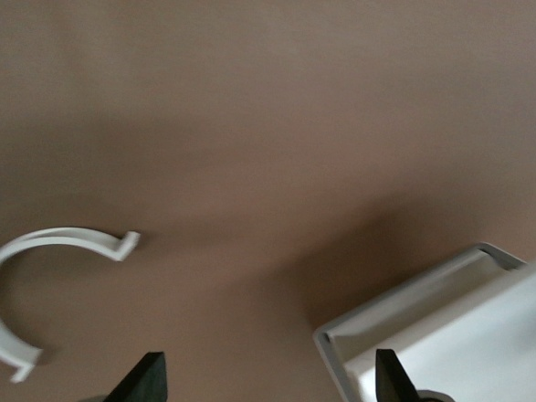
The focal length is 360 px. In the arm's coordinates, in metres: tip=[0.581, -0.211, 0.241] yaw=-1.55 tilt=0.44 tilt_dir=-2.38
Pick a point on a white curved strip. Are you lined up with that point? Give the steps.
White curved strip: pixel (16, 354)
Where the gripper would land: (216, 196)
Gap right in the picture ≈ -0.217 m
Gap up in the picture ≈ -0.138 m
Picture right, in the arm's axes = (cos(yaw), sin(yaw)) = (cos(-1.55), sin(-1.55)) = (0.021, -1.000)
Picture up, in the arm's axes = (-sin(yaw), cos(yaw)) = (1.000, 0.021)
Move = gap right × picture right + gap up × picture up = -0.217 × (0.021, -1.000) + (-0.138) × (1.000, 0.021) = (-0.143, 0.214) m
Target = tip + move = (0.581, -0.211) + (-0.143, 0.214) = (0.438, 0.003) m
Length of the move = √((-0.143)² + 0.214²) = 0.257 m
Lined up (within 0.02 m)? 0.257 ≥ 0.02, so no
